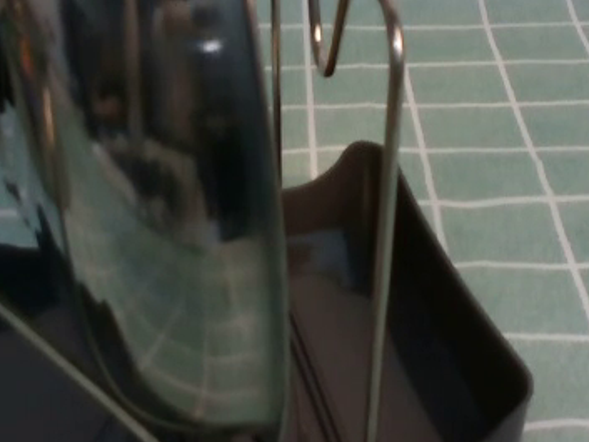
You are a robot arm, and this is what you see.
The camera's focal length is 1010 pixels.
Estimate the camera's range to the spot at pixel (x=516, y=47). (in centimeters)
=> The z-distance from the camera to the spot at pixel (x=516, y=47) is 53.8 cm.
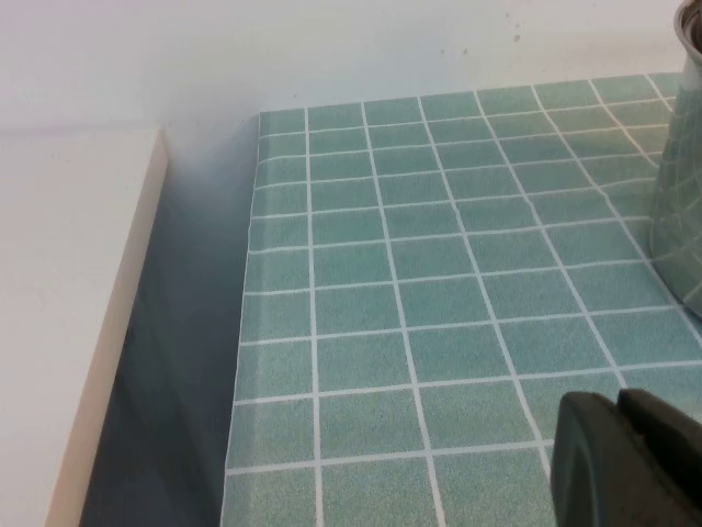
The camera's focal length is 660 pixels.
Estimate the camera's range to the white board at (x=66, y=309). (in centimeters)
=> The z-distance from the camera to the white board at (x=66, y=309) is 41.9 cm.
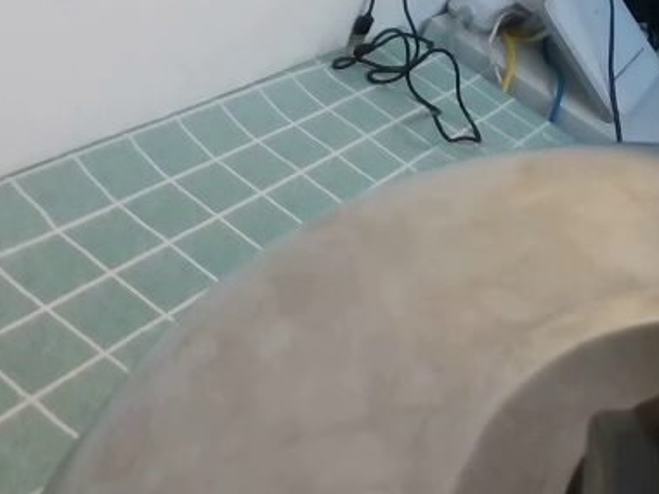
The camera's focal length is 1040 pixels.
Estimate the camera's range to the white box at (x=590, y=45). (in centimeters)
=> The z-distance from the camera to the white box at (x=590, y=45) is 92.4 cm.
